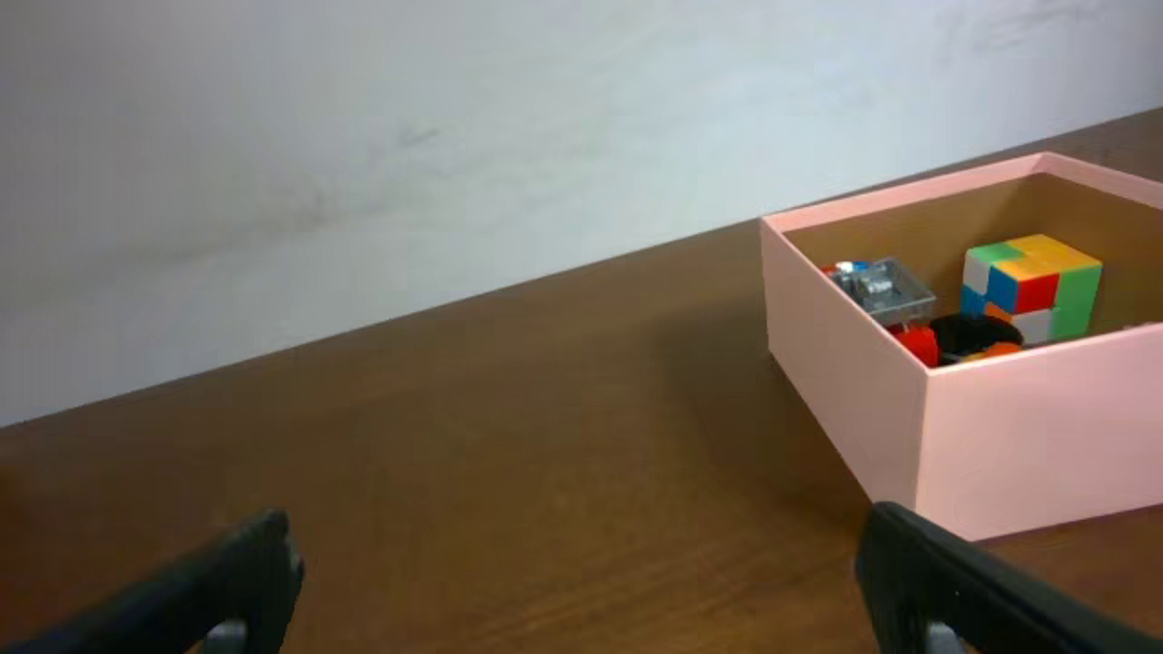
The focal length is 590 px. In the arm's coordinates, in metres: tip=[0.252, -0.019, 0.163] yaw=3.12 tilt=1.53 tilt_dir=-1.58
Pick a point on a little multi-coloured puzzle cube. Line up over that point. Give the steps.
Little multi-coloured puzzle cube: pixel (1031, 278)
Spot straight below the gripper: below the picture
Offset right in the picture ≈ 0.247 m
Offset up in the picture ≈ 0.251 m
Picture right, in the arm's axes = (cos(yaw), sin(yaw)) = (cos(3.12), sin(3.12)) = (-1.000, 0.022)
Picture up, in the arm's axes = (-sin(yaw), cos(yaw)) = (-0.022, -1.000)
Move = offset right · picture right + offset up · picture up = 0.247 · (-1.000, 0.022) + 0.251 · (-0.022, -1.000) = (-0.253, -0.246) m
New position = tip + move = (0.252, -0.019) + (-0.253, -0.246) = (-0.001, -0.265) m
Distance to move = √((-0.253)² + (-0.246)²) = 0.353 m
Already lined up (within 0.02 m)? 0.353 ≥ 0.02, so no
